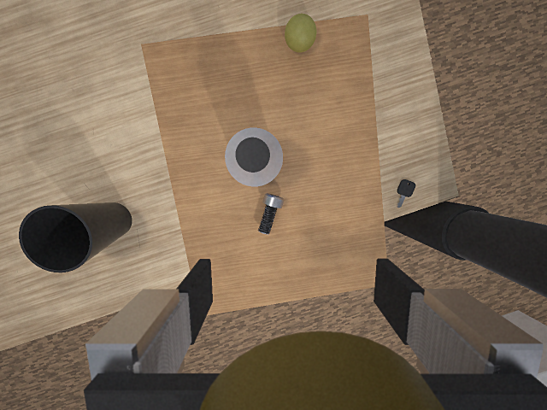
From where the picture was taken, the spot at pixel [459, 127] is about 1.219 m away.
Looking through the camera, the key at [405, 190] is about 0.382 m away.
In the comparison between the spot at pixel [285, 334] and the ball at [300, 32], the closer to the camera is the ball at [300, 32].
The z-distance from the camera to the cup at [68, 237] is 0.314 m.
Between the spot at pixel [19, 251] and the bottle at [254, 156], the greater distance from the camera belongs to the spot at pixel [19, 251].
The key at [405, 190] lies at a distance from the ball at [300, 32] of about 0.276 m.
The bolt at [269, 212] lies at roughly 0.354 m from the camera.
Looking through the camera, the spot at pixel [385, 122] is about 0.368 m away.
